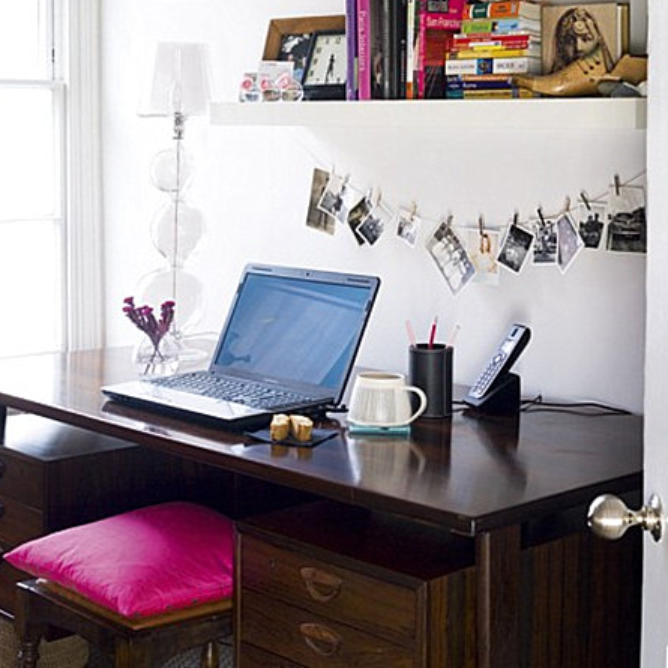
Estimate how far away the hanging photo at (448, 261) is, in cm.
275.4
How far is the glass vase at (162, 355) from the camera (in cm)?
295.3
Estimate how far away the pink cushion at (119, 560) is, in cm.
233.6
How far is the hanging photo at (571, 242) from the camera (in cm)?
253.3
